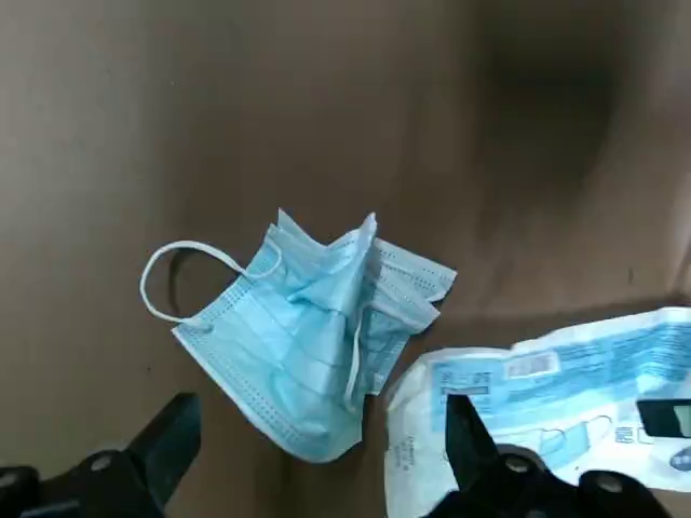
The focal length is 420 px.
**Looking down the gripper's axis, how far ahead of the tips is the used mask? Answer in centimeters.**
3.2

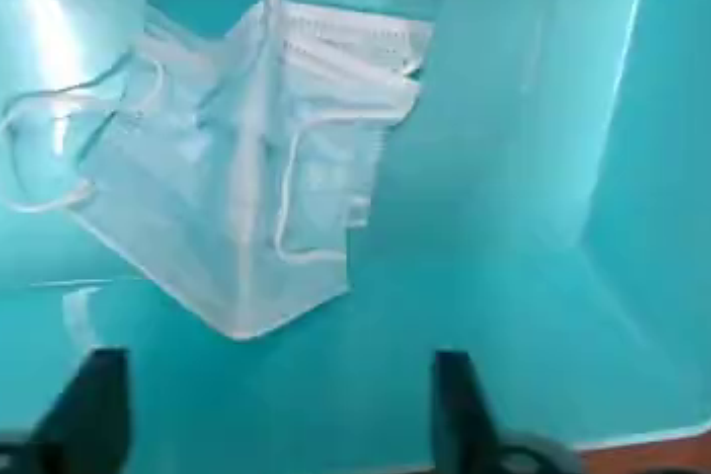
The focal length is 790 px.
**Looking down the gripper's axis, how far ahead of the tips is the used mask? Answer in centimeters.**
10.4

